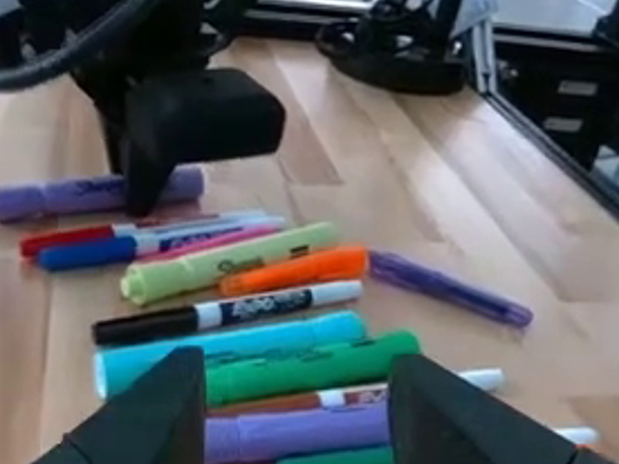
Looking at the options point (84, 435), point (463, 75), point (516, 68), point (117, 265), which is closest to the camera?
point (84, 435)

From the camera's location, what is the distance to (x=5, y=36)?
11.98 inches

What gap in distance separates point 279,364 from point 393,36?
0.486m

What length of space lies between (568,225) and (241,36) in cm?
38.9

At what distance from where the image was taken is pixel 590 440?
31.3 centimetres

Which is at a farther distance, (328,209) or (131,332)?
(328,209)

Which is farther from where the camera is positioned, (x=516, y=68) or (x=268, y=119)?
(x=516, y=68)

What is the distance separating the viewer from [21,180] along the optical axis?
1.366 ft

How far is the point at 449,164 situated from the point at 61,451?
1.639ft

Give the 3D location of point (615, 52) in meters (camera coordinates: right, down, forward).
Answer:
(0.347, -0.204, 0.872)

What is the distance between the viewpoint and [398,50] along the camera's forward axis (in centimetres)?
68.9

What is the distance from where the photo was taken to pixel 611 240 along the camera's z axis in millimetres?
486

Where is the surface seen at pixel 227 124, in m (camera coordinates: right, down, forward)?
(-0.036, -0.046, 0.311)

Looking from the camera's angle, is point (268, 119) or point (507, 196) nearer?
point (268, 119)

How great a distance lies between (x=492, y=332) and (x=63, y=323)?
0.210 meters

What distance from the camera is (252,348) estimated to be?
30.7 centimetres

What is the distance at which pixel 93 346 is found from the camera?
309 millimetres

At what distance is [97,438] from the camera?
71 mm

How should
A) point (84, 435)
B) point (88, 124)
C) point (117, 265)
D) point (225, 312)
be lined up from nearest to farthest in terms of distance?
point (84, 435) < point (225, 312) < point (117, 265) < point (88, 124)

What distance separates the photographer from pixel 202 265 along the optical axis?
355 millimetres

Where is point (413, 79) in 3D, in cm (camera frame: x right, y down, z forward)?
(9.2, -13.7, 67.3)

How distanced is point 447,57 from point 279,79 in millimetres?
165

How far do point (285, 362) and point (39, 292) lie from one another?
0.124 m
